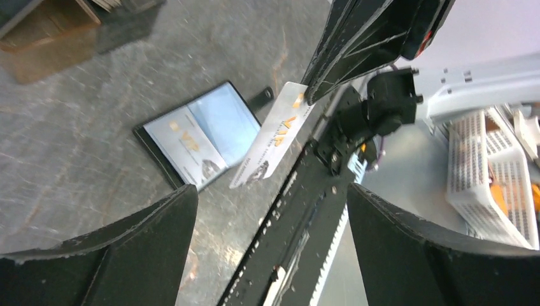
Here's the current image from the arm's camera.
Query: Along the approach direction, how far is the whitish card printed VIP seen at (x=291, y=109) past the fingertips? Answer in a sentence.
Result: The gripper's remaining advance to be level with the whitish card printed VIP seen at (x=291, y=109) is 61 mm.
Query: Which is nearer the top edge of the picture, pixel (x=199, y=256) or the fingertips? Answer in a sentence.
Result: The fingertips are closer to the top edge than pixel (x=199, y=256).
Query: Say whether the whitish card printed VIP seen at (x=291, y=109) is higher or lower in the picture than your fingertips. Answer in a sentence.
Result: The whitish card printed VIP seen at (x=291, y=109) is higher in the picture.
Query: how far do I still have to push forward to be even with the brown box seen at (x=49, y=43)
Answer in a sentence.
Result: Counting only the direction the gripper points, the brown box seen at (x=49, y=43) is ahead of the jaw tips by 191 mm.
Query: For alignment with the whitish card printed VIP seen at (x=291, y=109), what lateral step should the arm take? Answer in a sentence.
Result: I need to move sideways to line up with the whitish card printed VIP seen at (x=291, y=109), and the move is 14 mm to the right.
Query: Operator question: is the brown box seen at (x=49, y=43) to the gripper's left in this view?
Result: Yes
